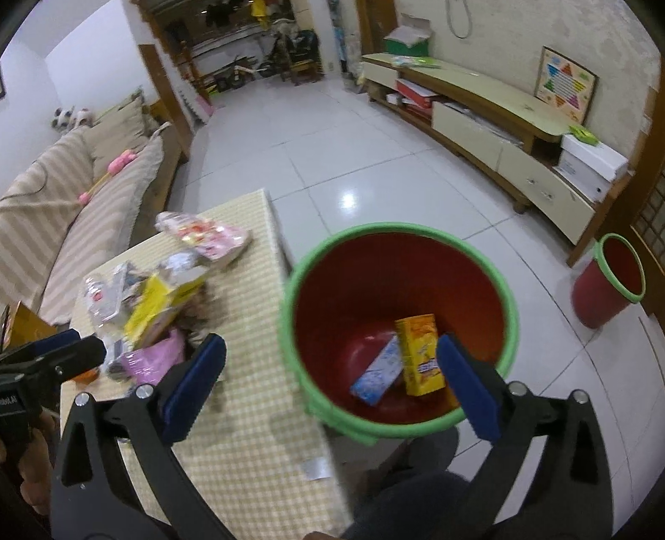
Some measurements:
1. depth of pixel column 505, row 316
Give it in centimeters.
approx. 21.4 centimeters
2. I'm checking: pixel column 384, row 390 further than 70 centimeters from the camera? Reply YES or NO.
NO
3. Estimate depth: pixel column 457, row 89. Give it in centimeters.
approx. 83.9 centimeters
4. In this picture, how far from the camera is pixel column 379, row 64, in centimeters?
approx. 127.8 centimeters
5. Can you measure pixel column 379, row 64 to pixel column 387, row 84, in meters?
approx. 0.153 meters
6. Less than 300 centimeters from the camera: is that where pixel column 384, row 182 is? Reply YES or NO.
YES
